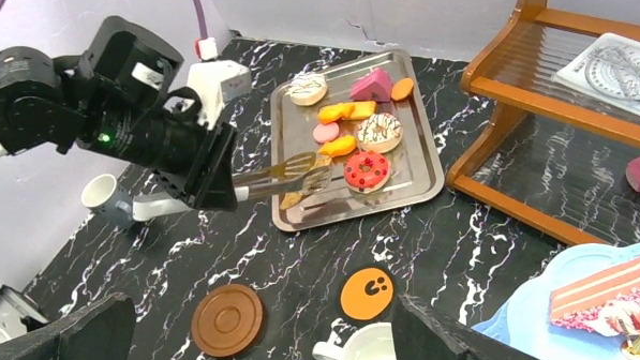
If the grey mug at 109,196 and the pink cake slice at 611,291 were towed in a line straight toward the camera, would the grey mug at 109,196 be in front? no
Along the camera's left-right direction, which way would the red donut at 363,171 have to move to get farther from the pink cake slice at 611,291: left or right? left
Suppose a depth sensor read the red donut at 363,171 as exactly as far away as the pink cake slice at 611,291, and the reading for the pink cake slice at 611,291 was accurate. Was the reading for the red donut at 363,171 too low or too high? too low
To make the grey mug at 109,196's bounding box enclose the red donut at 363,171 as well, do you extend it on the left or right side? right
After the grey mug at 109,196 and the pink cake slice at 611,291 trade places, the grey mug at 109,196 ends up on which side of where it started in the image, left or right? right
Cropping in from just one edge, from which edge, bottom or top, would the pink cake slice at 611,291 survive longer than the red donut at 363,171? top
